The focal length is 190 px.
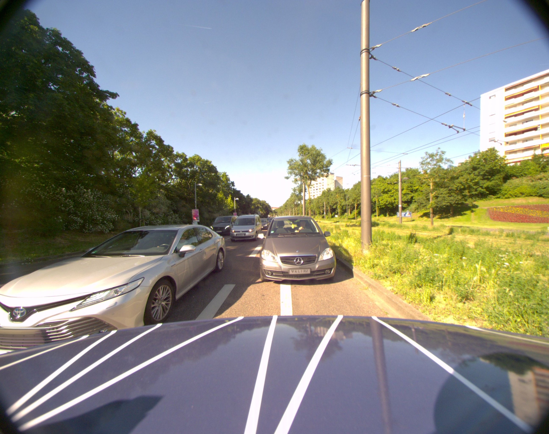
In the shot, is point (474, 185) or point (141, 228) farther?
point (474, 185)

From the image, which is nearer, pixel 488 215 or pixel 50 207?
pixel 50 207

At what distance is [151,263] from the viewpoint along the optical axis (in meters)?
3.34

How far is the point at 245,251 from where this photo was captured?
9.68 meters

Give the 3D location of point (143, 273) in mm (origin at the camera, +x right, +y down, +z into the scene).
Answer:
(-1944, 794, 2837)

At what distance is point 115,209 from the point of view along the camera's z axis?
17323mm

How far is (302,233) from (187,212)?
27.5 meters

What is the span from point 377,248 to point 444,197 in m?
35.9

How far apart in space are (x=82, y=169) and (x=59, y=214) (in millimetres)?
5066

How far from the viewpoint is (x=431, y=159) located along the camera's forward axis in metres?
18.9

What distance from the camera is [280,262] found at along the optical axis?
13.7 ft

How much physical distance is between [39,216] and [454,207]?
186 feet

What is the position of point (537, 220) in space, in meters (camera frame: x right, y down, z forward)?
(34.54, 0.16, 25.44)

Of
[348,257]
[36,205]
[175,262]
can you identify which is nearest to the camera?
[175,262]

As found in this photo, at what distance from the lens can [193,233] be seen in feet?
15.4

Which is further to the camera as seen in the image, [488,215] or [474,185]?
[474,185]

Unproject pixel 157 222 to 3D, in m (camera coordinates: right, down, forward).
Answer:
(-12.42, 0.32, 20.22)

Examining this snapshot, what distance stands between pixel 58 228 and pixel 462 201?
5738 cm

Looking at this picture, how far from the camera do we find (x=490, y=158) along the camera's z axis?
34096mm

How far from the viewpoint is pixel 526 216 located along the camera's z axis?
89.7 ft

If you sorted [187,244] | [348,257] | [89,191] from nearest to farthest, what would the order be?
[187,244]
[348,257]
[89,191]

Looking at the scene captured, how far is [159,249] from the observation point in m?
4.46

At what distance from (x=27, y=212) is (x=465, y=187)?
51.8m
